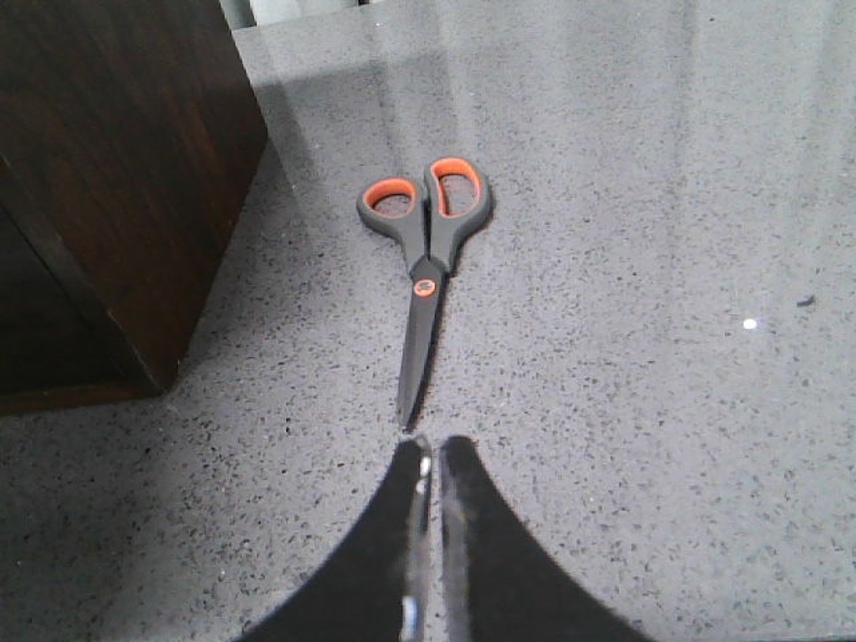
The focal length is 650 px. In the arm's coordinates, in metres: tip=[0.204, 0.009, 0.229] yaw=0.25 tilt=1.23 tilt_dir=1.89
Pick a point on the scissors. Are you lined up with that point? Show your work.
Scissors: at (428, 256)
Where the gripper would land if lowered vertically: below the picture
Offset right in the picture: about -0.021 m
Offset up in the picture: about 0.212 m
Picture right, in the arm's axes = (cos(yaw), sin(yaw)) = (cos(0.25), sin(0.25)) = (0.969, 0.247)
Picture up, in the arm's axes = (-sin(yaw), cos(yaw)) = (-0.247, 0.969)
Move = offset right * picture right + offset up * picture up = -0.021 * (0.969, 0.247) + 0.212 * (-0.247, 0.969) = (-0.073, 0.200) m
New position = tip + move = (0.204, 0.009) + (-0.073, 0.200) = (0.131, 0.209) m
Length of the move = sqrt((-0.073)^2 + 0.200^2) = 0.213 m
Lined up (within 0.02 m)? 0.213 >= 0.02, so no
